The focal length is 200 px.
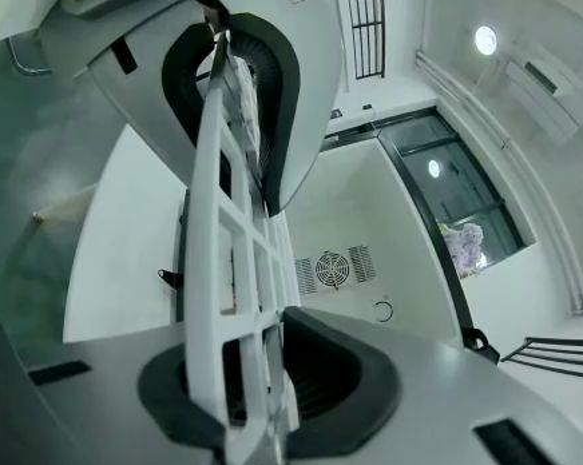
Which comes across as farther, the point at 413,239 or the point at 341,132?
the point at 341,132

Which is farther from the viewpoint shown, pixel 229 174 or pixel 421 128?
pixel 421 128

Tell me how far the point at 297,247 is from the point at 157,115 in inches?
19.11

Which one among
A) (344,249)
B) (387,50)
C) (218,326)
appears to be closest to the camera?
(218,326)

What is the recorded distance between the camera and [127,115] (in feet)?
0.179

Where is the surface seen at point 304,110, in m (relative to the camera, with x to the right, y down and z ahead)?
(0.006, -0.050, 0.073)

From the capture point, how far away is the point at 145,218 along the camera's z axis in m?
0.310

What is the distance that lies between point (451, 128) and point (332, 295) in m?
4.985

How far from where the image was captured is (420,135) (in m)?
3.551

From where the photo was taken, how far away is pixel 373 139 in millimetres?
360

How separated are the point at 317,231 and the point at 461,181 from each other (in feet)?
13.656

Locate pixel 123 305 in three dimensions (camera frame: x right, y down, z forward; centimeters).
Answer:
(-24.8, 11.7, 24.0)

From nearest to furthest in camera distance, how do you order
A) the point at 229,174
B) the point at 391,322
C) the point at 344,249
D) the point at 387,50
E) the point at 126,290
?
1. the point at 229,174
2. the point at 126,290
3. the point at 391,322
4. the point at 344,249
5. the point at 387,50

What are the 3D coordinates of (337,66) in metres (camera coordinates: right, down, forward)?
(0.020, -0.065, 0.064)

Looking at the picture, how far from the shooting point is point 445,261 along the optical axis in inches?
10.22

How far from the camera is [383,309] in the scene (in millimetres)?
435

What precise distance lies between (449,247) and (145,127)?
1.358ft

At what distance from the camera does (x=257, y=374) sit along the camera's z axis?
0.225 feet

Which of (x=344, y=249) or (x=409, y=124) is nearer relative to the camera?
(x=344, y=249)

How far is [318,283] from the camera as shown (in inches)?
19.32

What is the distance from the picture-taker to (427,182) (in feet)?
10.782

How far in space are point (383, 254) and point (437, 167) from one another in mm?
4043

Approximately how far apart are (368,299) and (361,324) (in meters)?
0.409
